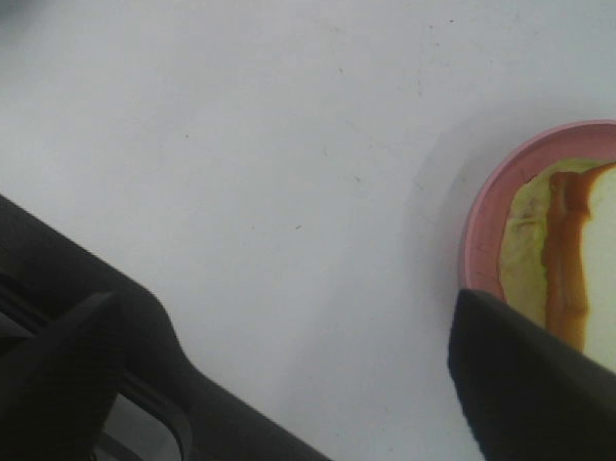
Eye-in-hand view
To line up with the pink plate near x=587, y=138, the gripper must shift right.
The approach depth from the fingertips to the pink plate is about 9.1 inches.
